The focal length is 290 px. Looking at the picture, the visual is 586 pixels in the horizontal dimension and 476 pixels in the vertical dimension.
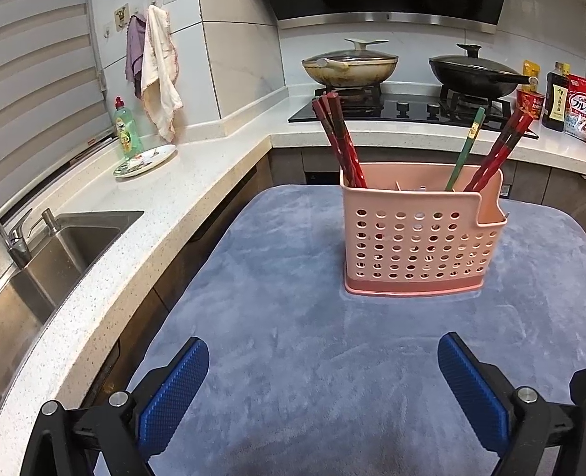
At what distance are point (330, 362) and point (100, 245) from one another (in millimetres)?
549

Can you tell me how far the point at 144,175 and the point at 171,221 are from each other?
0.332 m

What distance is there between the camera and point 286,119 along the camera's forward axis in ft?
2.752

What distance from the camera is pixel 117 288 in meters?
0.329

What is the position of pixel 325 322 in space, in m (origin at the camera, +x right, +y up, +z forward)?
(0.036, -0.096, 0.314)

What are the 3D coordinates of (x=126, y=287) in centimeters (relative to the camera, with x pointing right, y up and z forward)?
(-22.4, -6.3, 33.3)

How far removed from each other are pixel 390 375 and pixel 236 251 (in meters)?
0.292

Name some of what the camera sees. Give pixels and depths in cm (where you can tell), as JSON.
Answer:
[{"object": "stove", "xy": [413, 109], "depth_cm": 78.7}, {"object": "sink", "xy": [25, 271]}, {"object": "red chopsticks", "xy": [343, 145], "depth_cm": 27.7}, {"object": "green chopstick", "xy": [464, 152], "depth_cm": 25.9}, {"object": "worktop", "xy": [302, 351], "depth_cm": 28.9}, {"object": "pink utensil basket", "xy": [417, 244], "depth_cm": 27.7}]

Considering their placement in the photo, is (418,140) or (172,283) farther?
(418,140)

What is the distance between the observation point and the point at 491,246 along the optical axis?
0.894 ft

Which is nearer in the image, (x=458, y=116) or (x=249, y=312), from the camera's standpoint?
(x=249, y=312)

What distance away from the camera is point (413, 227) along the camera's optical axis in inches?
10.47

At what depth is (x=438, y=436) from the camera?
0.189 meters

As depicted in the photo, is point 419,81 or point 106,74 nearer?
point 106,74

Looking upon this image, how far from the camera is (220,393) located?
0.260m

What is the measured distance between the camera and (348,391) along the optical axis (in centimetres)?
24.5

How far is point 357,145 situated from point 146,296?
0.579 m

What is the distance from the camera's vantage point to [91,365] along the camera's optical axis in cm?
26.1
